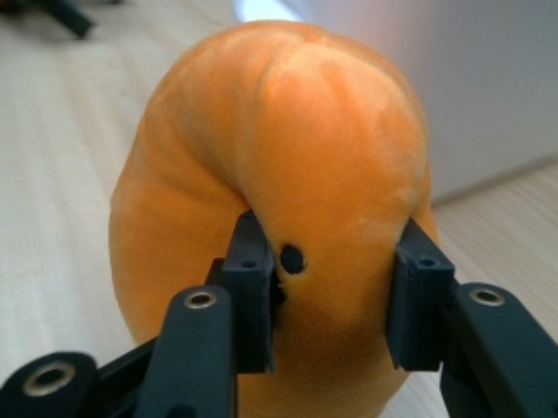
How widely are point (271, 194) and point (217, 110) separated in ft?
0.07

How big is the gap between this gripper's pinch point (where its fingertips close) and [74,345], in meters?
0.14

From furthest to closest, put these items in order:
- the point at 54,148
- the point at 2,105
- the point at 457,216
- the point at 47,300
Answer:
the point at 2,105, the point at 54,148, the point at 457,216, the point at 47,300

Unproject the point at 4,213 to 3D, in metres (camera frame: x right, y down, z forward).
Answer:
(-0.163, 0.003, 0.229)

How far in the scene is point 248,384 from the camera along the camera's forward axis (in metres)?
0.09

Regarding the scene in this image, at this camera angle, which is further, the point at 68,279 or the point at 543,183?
the point at 543,183

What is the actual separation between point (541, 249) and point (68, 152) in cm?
32.0

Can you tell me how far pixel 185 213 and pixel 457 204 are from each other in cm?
21.5

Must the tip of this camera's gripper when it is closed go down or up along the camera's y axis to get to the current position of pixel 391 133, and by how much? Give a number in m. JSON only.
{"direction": "up", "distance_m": 0.022}

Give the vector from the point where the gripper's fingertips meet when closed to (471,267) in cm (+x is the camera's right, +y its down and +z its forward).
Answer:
(10.2, 2.8, 10.8)

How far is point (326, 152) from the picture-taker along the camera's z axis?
7.2 cm

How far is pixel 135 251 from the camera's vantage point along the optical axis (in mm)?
106

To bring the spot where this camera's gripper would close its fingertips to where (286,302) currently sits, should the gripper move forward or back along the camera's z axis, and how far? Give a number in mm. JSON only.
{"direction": "back", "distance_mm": 32}

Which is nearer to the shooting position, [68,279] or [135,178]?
[135,178]

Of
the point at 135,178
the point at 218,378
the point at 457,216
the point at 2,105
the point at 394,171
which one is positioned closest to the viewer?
the point at 218,378

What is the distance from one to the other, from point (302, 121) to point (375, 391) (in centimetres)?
6.5

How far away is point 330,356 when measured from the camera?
0.08 metres

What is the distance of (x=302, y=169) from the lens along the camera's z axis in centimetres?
7.2

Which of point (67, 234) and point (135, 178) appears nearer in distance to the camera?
point (135, 178)

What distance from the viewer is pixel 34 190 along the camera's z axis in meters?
0.24

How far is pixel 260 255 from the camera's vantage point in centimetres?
7.5

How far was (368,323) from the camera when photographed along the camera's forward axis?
8.0 cm

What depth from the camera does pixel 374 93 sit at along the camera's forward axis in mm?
75

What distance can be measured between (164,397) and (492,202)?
266 mm

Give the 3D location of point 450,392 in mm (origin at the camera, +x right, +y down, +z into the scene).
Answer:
(32, 34, 68)

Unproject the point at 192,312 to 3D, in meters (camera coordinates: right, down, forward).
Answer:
(-0.015, 0.018, 0.065)

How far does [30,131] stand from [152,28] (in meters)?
0.19
